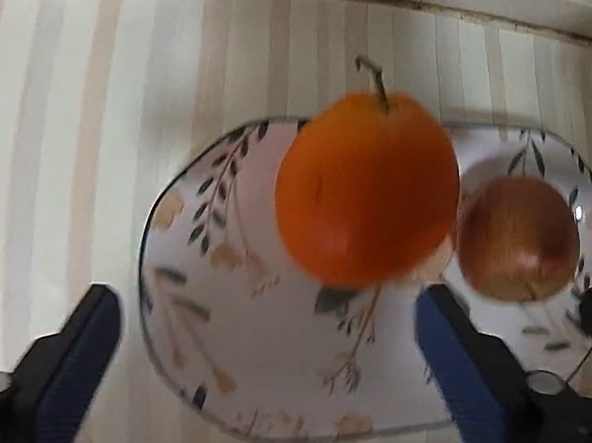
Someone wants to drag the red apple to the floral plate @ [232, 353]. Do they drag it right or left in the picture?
Left
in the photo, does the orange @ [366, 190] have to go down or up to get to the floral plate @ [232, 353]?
Down
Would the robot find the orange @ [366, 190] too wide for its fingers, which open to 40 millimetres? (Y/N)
Y
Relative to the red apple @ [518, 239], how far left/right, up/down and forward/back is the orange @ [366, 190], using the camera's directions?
Left: 75 millimetres, up: 23 millimetres, back: 18 millimetres
